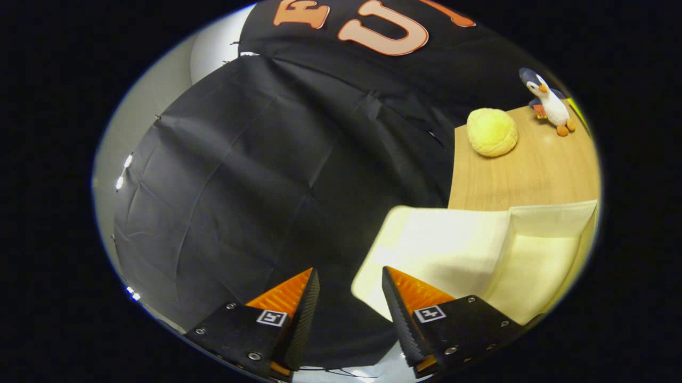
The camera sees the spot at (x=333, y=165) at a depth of 67.7 centimeters.
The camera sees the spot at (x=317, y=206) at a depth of 62.8 centimeters.
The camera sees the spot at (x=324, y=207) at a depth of 63.7 centimeters.
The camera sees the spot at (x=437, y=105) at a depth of 64.8 centimeters.
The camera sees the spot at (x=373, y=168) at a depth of 75.4 centimeters.
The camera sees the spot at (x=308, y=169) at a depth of 63.4 centimeters.
